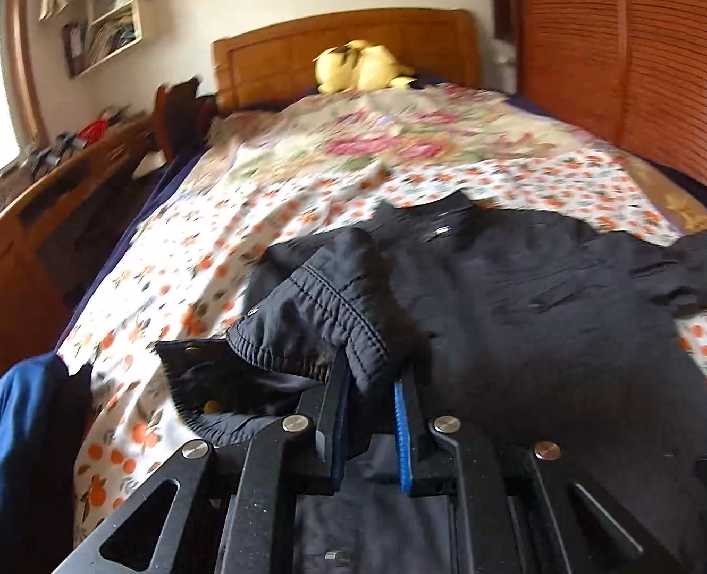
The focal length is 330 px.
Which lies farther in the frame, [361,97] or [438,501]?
[361,97]

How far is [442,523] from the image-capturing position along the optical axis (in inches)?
7.11

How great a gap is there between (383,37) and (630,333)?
1695 millimetres

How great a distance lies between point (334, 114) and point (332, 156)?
1.644 feet

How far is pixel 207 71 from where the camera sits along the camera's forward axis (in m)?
1.379

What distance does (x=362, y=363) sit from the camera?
0.332 feet

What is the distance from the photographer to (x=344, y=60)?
1.213 meters

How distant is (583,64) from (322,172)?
3.497ft

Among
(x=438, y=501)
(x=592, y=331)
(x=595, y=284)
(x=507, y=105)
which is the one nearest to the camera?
(x=438, y=501)

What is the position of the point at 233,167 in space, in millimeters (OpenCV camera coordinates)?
(-358, -349, 876)

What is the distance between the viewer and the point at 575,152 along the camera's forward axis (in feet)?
2.073

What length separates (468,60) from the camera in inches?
54.23

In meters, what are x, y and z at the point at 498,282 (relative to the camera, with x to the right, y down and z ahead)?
(0.177, -0.005, 0.374)

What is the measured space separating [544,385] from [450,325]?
121mm

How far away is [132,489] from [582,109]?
1.535 meters

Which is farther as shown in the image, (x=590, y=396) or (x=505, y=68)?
(x=505, y=68)

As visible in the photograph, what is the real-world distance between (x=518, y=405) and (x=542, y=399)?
0.081 ft

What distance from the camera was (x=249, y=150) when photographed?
980 mm

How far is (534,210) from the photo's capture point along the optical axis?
461 millimetres

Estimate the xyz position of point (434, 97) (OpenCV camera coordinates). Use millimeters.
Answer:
(335, -813, 1205)

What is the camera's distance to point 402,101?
119.0cm

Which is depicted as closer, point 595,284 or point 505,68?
point 595,284

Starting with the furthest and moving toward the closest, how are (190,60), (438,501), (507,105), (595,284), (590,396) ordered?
(190,60)
(507,105)
(595,284)
(590,396)
(438,501)
